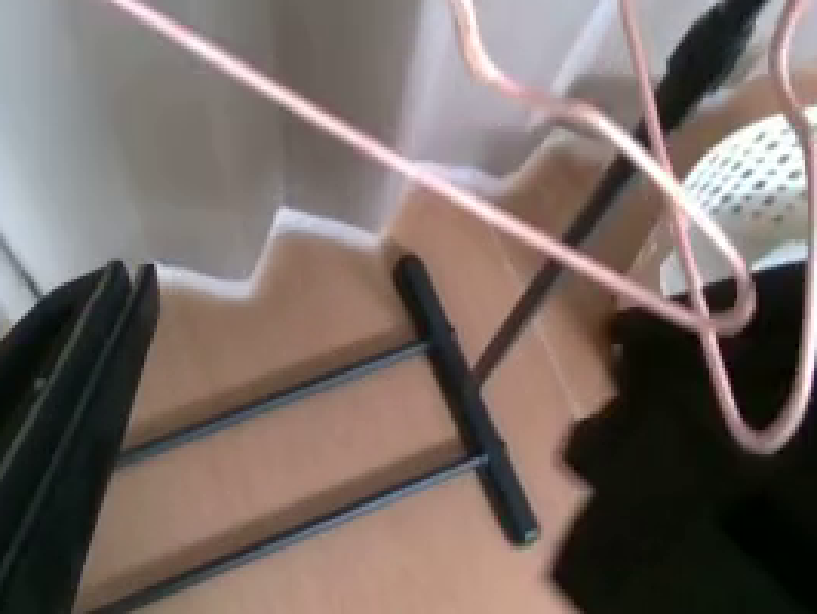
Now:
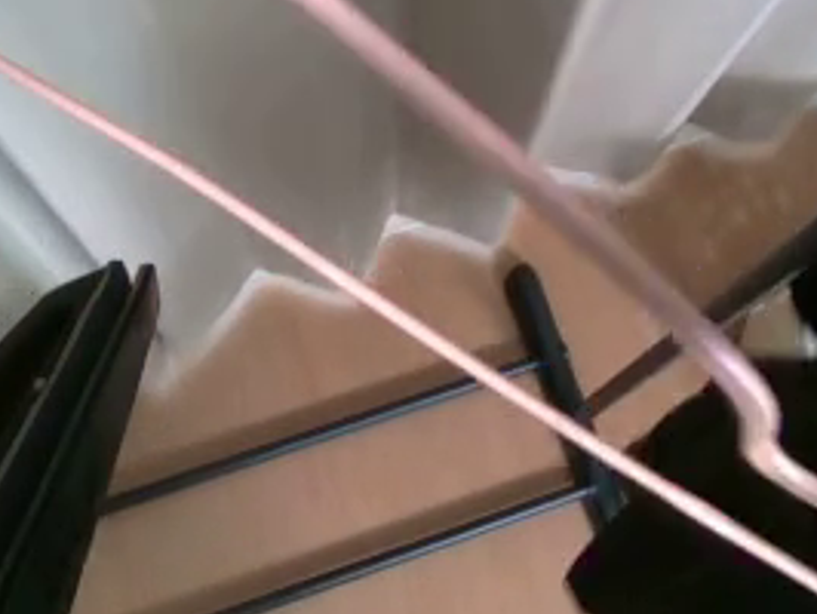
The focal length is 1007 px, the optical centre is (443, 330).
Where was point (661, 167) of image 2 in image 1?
[532, 165]
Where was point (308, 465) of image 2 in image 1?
[213, 451]
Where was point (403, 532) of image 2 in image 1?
[308, 509]
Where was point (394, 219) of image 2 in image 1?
[283, 213]
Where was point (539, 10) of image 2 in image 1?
out of view
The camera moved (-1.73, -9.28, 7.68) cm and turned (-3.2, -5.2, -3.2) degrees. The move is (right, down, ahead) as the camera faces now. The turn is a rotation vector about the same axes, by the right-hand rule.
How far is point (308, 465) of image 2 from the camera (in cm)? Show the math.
Same point in image 1: (213, 451)
Lens distortion: small
Corrected for the turn = (213, 451) rotated by (3.2, 5.2, 3.2) degrees = (304, 383)
Parallax in y = 383 - 465 = -82 px
Pixels from centre = 383 - 330 = 53 px
Depth = (focal length * move down - pixels from centre * move ahead) / parallax = (1007 * (-9.28) - 53 * 7.68) / (-82) = (-9344.96 - 407.04) / (-82) = -9752 / (-82) = 118.9 cm
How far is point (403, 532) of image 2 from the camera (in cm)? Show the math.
Same point in image 1: (308, 509)
Lens distortion: small
Corrected for the turn = (308, 509) rotated by (3.2, 5.2, 3.2) degrees = (393, 445)
Parallax in y = 445 - 532 = -87 px
Pixels from centre = 445 - 330 = 115 px
Depth = (focal length * move down - pixels from centre * move ahead) / parallax = (1007 * (-9.28) - 115 * 7.68) / (-87) = (-9344.96 - 883.2) / (-87) = -10228.16 / (-87) = 117.6 cm
